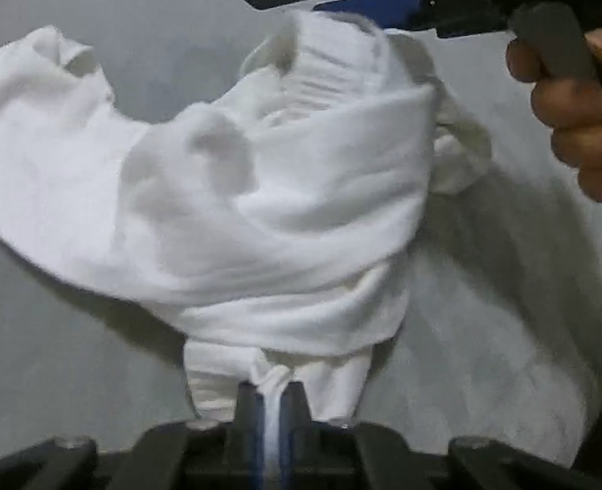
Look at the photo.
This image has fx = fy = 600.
Query: Roughly how far is the spot at (x=132, y=79) from the spot at (x=14, y=6) in the actual scene?
[1] 7.7 cm
[2] 4.4 cm
Result: 1
Query: what is distance between the spot at (x=177, y=307) and the spot at (x=51, y=168)
[1] 3.9 cm
[2] 1.1 cm
[3] 7.3 cm
[4] 2.1 cm
Result: 3
Query: Of the spot at (x=51, y=168) and the spot at (x=132, y=79), which one is farther from the camera?
[1] the spot at (x=51, y=168)
[2] the spot at (x=132, y=79)
Result: 2
